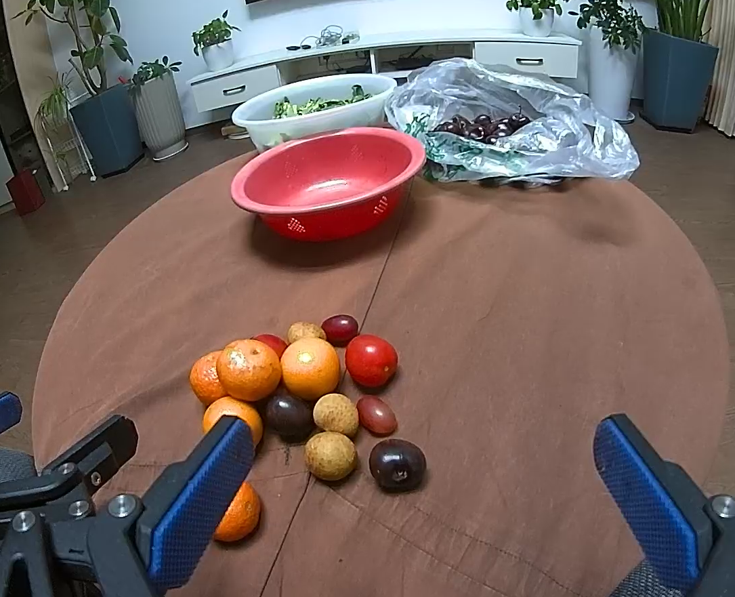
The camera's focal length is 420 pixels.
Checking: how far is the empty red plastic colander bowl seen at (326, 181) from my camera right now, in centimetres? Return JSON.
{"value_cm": 47.4}

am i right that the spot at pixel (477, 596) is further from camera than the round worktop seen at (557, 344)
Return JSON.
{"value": false}

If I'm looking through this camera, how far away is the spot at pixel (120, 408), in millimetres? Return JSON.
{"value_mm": 274}

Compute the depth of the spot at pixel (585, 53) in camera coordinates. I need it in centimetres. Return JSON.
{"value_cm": 166.4}

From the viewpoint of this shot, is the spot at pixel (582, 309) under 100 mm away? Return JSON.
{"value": false}

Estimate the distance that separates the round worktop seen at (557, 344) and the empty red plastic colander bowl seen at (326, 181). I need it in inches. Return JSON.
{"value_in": 12.8}

